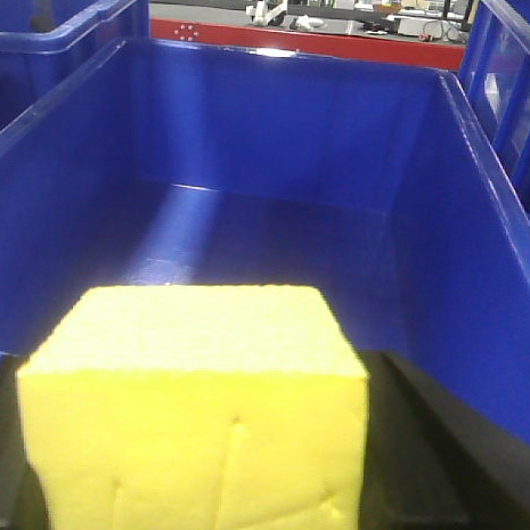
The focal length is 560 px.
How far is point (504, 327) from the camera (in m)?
0.324
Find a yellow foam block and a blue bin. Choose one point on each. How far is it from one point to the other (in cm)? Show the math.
Yellow foam block: at (182, 407), depth ≈ 7.4 cm
Blue bin: at (147, 171), depth ≈ 69.3 cm
Difference across the image ≈ 12.0 cm
Depth difference = 69.3 - 7.4 = 61.9 cm
Distance = √(difference across the image² + depth difference²) = √(12.0² + 61.9²) = 63.1 cm
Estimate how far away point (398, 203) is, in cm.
62.9
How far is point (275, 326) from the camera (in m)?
0.087
